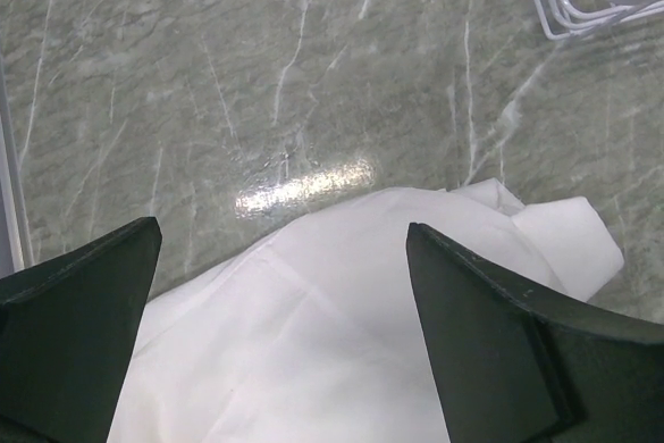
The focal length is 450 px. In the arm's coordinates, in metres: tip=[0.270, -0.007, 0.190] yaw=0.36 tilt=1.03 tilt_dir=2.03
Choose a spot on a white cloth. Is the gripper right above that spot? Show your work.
White cloth: pixel (292, 345)
Where the gripper would land: (329, 236)
Error right in the picture: about -0.026 m
Error up in the picture: about -0.071 m
Picture right, in the arm's axes = (cos(yaw), sin(yaw)) = (cos(0.36), sin(0.36)) = (0.936, 0.352)
Picture up, in the arm's axes = (-sin(yaw), cos(yaw)) = (-0.352, 0.936)
Move = error right * picture right + error up * picture up = -0.026 * (0.936, 0.352) + (-0.071) * (-0.352, 0.936) = (0.001, -0.076) m
Target = tip + move = (0.270, -0.007) + (0.001, -0.076) = (0.271, -0.083) m
Distance to move = sqrt(0.001^2 + (-0.076)^2) = 0.076 m
Lined up (within 0.02 m)? 0.076 >= 0.02, so no
